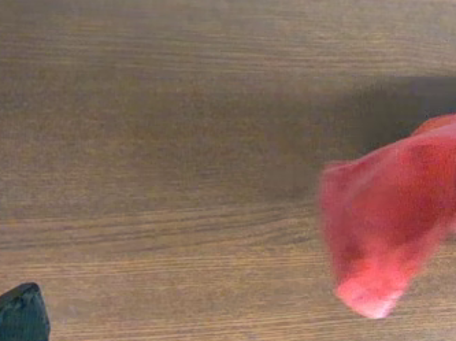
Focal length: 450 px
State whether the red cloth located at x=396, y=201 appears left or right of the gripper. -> right
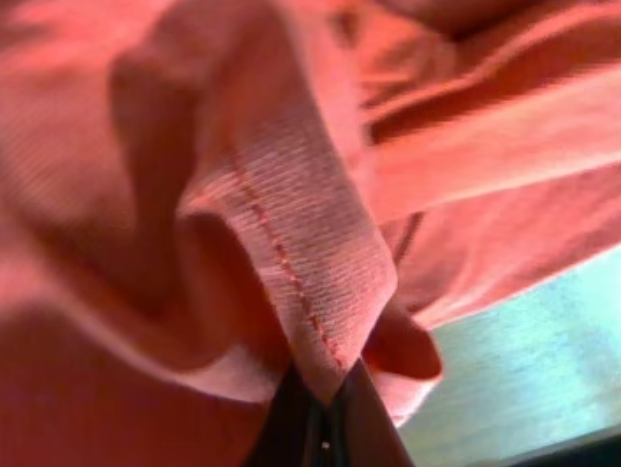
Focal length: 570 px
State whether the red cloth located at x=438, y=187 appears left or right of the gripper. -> right
